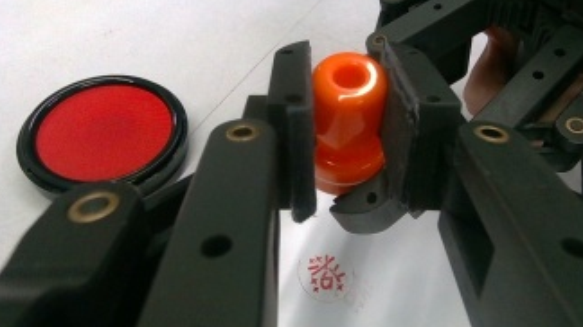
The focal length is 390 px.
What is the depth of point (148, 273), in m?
0.062
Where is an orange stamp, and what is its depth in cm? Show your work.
Pixel: (348, 117)
Opposite edges: (349, 52), (353, 185)
Apparent span = sqrt((353 - 349)**2 + (185 - 52)**2) = 133 px
True span ~ 3.6 cm
Distance = focal length * true span / apparent span = 390 * 3.6 / 133 = 10.6 cm
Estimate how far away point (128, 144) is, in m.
0.172
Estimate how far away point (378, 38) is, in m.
0.137
